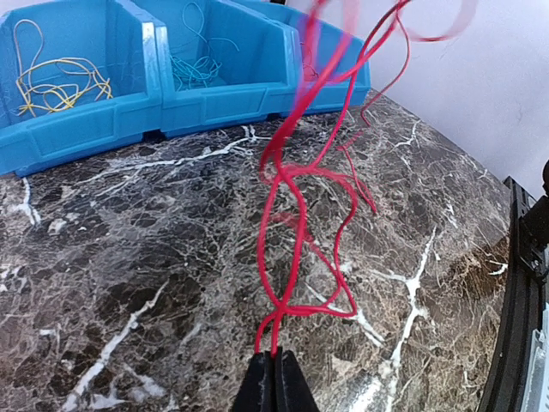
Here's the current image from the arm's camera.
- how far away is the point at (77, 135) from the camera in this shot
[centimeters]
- Approximately 19.6cm.
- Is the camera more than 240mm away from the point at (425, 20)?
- yes
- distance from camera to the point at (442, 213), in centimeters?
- Somewhere near 31.3cm.
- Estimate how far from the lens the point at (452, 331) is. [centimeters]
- Roughly 20.1cm.
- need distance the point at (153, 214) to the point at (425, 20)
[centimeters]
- 64.5cm or so.
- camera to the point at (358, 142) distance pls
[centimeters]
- I'd estimate 36.9cm.
